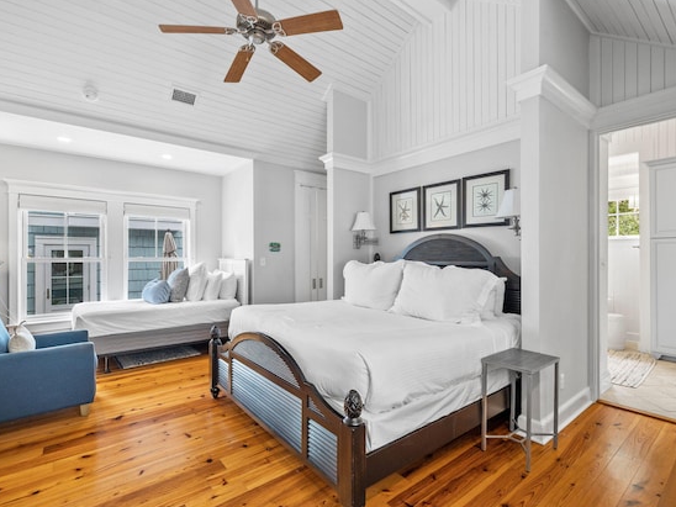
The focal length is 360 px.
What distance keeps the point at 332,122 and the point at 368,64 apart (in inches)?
30.4

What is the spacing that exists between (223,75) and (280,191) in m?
1.80

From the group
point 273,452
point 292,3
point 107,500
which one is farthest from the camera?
point 292,3

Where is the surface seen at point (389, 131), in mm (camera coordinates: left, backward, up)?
(-614, -4422, 1484)

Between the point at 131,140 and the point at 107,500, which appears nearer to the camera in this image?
the point at 107,500

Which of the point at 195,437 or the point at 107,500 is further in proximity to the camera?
the point at 195,437

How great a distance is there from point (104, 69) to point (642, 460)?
17.1 feet

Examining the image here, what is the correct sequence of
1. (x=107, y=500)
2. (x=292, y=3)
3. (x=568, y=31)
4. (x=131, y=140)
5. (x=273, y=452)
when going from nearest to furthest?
(x=107, y=500)
(x=273, y=452)
(x=568, y=31)
(x=292, y=3)
(x=131, y=140)

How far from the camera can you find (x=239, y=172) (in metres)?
5.43

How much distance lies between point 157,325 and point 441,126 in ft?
12.9

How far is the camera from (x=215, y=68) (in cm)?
375

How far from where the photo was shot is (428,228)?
13.2 ft

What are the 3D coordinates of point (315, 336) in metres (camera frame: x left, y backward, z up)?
(0.14, -2.21, -0.51)

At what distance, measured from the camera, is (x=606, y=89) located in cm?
307

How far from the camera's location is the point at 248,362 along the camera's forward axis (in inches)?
104

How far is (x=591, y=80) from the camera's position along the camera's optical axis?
314 cm

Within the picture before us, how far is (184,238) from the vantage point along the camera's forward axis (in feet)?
18.6

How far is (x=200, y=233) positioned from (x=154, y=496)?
4.39 meters

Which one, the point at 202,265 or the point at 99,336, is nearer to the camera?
the point at 99,336

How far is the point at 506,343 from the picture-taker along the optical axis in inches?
102

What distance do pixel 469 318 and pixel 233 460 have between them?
186 cm

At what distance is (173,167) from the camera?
213 inches

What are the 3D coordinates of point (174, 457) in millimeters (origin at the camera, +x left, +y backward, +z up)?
(1034, -2214, -1285)
